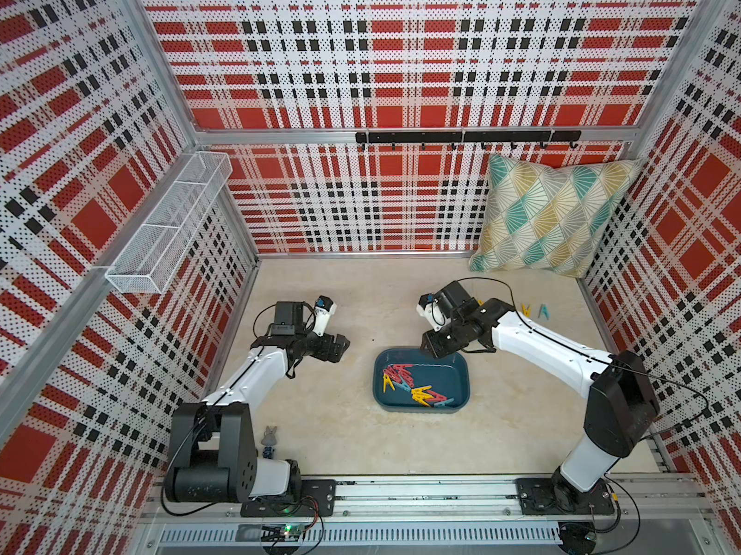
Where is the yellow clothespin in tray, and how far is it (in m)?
(419, 394), 0.897 m
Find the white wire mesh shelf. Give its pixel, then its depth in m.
(150, 259), 0.705 m
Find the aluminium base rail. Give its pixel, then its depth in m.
(391, 518), 0.739 m
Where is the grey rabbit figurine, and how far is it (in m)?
(269, 439), 0.814 m
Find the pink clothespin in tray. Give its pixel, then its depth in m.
(398, 372), 0.936 m
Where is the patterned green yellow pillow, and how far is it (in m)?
(539, 219), 0.965 m
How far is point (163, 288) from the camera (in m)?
0.66
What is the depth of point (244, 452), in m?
0.44
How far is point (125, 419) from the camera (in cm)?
70.1
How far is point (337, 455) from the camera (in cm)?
81.6
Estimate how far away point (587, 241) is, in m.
1.02
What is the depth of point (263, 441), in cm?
81.4
